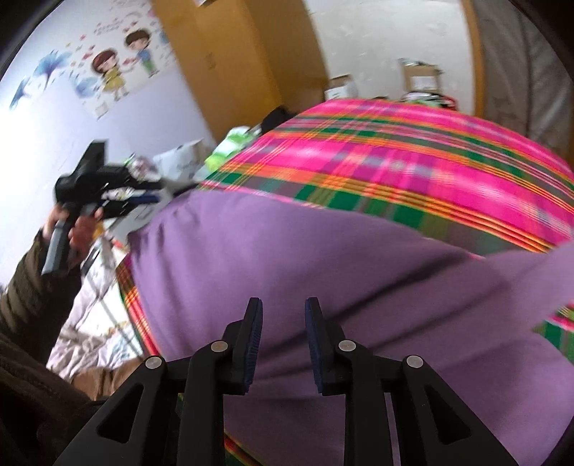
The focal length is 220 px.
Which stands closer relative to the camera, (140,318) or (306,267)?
(306,267)

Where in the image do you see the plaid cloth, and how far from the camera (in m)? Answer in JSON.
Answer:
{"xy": [395, 161], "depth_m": 0.271}

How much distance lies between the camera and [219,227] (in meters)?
0.249

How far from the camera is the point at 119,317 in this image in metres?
0.643

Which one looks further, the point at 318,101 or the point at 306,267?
the point at 318,101

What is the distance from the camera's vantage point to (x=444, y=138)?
0.284m

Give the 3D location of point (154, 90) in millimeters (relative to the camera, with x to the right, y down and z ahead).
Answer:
(-929, -1101, 1048)

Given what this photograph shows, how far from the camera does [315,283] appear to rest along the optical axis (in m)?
0.159

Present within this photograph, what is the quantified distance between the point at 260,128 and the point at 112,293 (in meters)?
0.942

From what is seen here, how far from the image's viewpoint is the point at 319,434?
0.337 ft

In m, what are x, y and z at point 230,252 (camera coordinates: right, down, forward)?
(-0.056, 0.006, 0.219)

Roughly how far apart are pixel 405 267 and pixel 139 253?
1.058 ft

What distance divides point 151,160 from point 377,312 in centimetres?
163.0

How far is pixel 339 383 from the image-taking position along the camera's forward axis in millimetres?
63

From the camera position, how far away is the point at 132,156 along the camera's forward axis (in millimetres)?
1101

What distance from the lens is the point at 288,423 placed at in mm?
113

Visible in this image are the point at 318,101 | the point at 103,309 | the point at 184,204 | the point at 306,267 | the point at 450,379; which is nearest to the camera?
the point at 450,379

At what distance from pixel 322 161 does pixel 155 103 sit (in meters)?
1.533
